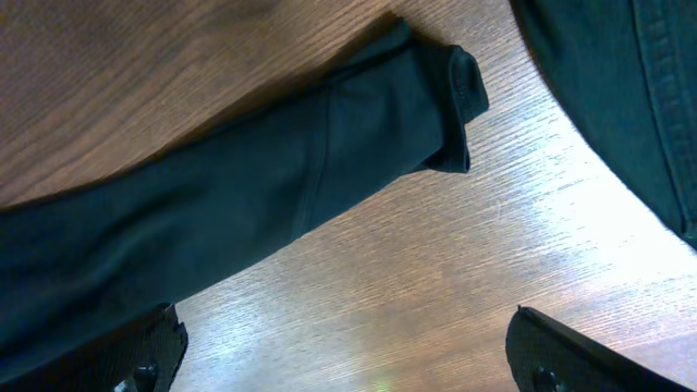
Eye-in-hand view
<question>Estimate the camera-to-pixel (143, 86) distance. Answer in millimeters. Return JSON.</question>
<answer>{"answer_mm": 190}</answer>
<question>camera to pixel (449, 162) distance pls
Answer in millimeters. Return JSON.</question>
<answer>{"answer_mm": 181}</answer>
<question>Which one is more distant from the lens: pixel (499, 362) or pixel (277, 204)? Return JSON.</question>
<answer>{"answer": "pixel (499, 362)"}</answer>
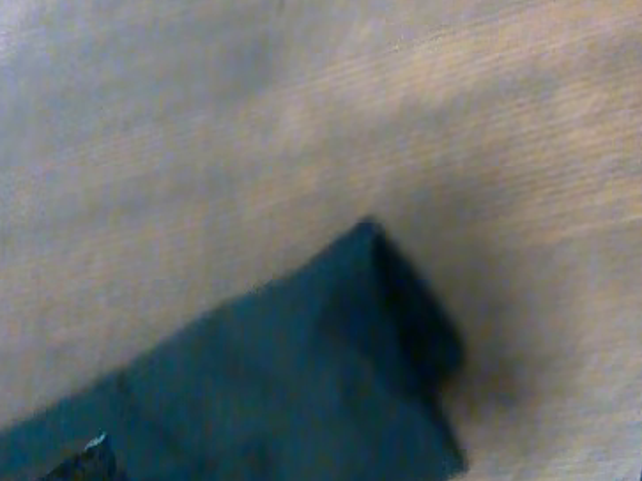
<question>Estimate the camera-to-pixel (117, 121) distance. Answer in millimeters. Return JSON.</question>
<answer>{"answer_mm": 210}</answer>
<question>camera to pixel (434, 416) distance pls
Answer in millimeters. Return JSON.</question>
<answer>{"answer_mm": 151}</answer>
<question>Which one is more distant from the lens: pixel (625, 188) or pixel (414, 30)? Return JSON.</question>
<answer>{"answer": "pixel (414, 30)"}</answer>
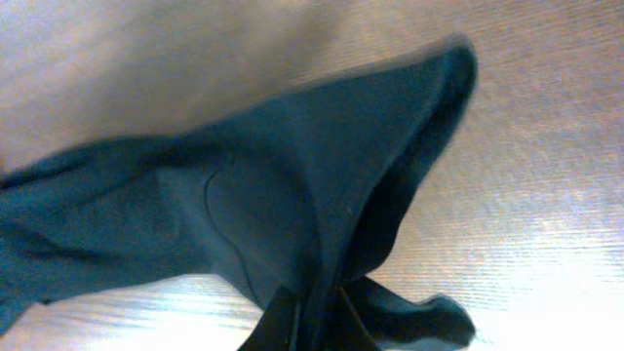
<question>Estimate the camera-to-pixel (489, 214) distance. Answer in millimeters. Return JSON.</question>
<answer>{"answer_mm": 209}</answer>
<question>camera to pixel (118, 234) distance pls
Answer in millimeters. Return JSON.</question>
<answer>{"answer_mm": 298}</answer>
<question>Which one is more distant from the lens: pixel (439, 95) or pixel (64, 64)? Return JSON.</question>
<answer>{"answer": "pixel (64, 64)"}</answer>
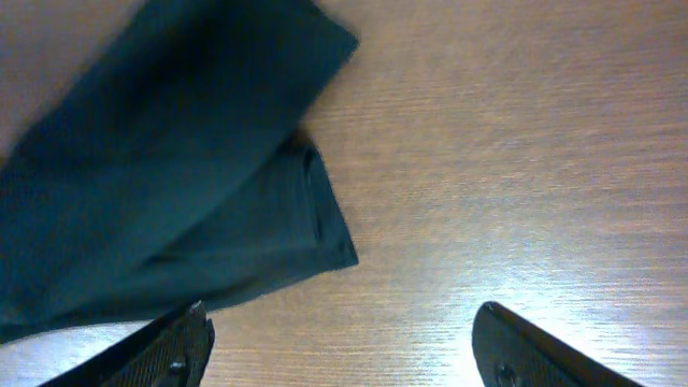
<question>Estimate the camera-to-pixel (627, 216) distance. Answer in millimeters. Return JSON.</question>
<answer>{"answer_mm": 187}</answer>
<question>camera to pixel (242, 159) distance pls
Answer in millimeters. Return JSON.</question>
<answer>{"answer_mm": 203}</answer>
